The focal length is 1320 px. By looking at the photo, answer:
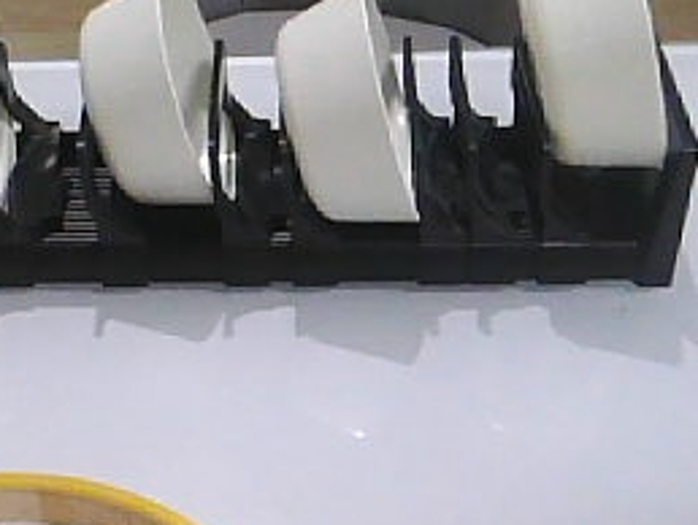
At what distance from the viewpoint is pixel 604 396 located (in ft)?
1.96

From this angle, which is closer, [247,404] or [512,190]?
[247,404]

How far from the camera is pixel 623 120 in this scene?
61.0 centimetres

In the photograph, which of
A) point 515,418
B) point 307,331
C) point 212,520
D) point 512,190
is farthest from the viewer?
point 512,190

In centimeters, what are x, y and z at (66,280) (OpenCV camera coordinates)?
(-13.9, 0.8, 64.6)

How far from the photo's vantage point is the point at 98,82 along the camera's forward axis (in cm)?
60.9

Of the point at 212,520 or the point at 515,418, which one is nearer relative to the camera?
the point at 212,520

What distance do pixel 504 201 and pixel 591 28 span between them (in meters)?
0.11

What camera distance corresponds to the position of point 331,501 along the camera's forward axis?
0.54 metres

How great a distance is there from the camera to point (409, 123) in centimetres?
69.4

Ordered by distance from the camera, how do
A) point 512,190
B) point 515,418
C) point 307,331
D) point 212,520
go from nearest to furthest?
point 212,520 < point 515,418 < point 307,331 < point 512,190

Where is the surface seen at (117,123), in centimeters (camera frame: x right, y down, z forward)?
(-10.7, -6.4, 61.0)

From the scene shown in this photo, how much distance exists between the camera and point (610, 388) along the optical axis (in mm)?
600

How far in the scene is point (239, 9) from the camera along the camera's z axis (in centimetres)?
150.2

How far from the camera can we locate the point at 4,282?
0.65 m

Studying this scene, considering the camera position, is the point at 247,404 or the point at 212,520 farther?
the point at 247,404

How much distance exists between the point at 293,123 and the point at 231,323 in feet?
0.33

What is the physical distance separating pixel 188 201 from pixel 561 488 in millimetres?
222

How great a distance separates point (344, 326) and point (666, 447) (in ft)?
0.51

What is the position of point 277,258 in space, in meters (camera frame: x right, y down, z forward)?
(-0.035, -0.002, 0.643)

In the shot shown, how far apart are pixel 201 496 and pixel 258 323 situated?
11.2cm

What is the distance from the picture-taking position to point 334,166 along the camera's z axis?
60.8 cm

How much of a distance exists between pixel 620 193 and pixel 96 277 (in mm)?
258
